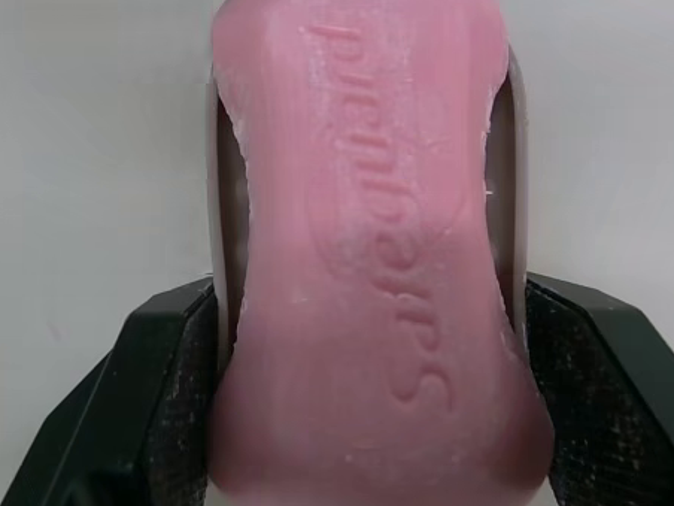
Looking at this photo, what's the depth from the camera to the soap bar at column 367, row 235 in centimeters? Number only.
8
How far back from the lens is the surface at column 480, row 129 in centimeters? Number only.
8
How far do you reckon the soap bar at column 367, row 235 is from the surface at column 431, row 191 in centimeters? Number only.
1
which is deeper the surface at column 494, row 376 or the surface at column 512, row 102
surface at column 512, row 102
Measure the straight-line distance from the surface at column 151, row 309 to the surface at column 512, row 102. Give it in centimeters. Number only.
7
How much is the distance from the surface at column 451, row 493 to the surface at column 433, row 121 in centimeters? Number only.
5
